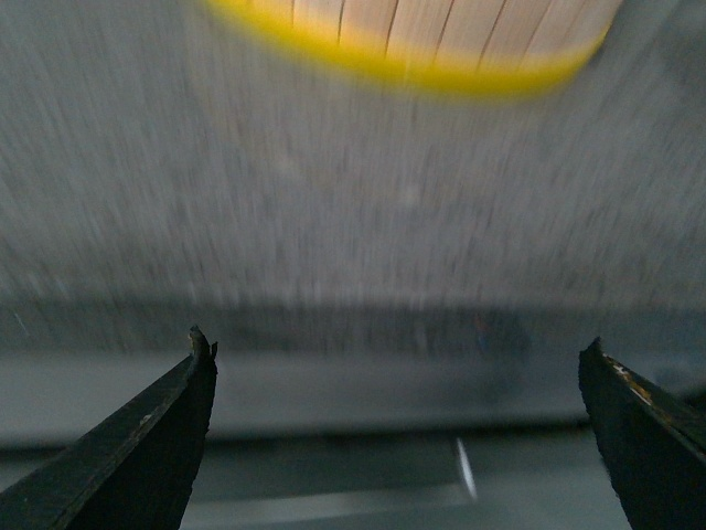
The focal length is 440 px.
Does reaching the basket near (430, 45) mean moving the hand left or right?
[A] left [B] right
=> B
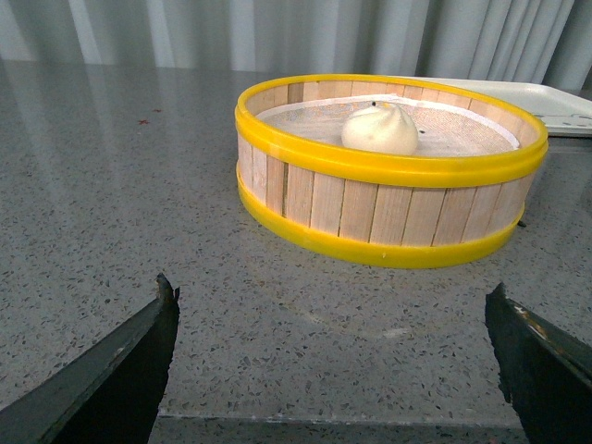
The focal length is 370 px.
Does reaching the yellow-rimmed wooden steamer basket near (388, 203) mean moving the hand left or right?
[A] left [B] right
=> B
